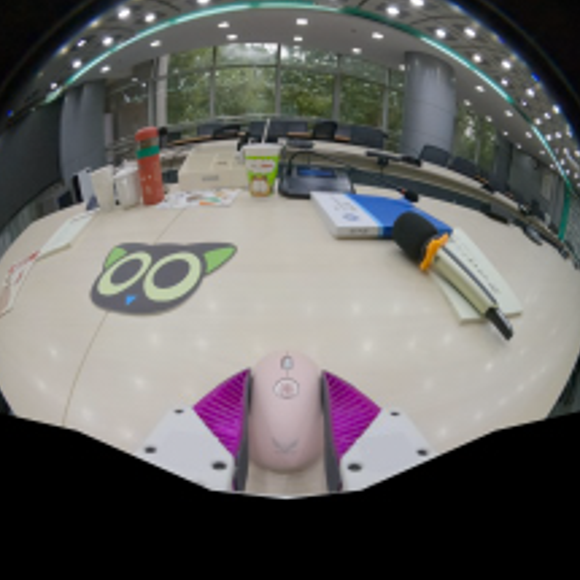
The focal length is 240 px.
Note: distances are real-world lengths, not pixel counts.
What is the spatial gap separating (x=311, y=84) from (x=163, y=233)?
519.9 centimetres

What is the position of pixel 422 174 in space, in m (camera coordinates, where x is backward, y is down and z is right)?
(-1.521, -0.934, 1.079)

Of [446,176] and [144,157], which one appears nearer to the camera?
[144,157]

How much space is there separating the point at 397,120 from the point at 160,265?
19.419ft

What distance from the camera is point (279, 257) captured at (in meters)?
0.350

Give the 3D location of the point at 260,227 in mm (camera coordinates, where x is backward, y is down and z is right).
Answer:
(-425, -115, -55)

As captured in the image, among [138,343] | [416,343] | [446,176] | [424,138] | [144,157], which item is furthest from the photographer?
[424,138]

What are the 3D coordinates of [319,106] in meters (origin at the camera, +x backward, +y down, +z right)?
(-3.823, -3.862, 0.647)

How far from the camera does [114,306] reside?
248 mm

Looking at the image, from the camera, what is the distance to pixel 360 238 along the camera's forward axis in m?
0.414

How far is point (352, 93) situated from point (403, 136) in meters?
1.743

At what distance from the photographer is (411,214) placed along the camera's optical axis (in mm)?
342

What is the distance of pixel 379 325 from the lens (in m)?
0.256

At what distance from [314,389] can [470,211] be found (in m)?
1.064

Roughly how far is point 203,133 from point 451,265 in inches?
174.96

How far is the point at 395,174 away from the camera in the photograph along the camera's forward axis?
1.545 m

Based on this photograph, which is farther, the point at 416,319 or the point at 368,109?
the point at 368,109

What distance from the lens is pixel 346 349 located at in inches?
9.05

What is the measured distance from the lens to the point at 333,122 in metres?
2.291

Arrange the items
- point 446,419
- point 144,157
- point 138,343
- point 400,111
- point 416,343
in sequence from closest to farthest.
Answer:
point 446,419
point 138,343
point 416,343
point 144,157
point 400,111

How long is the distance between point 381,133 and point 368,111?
7.794 ft

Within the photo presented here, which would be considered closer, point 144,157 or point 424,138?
point 144,157

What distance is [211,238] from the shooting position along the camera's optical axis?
1.270ft
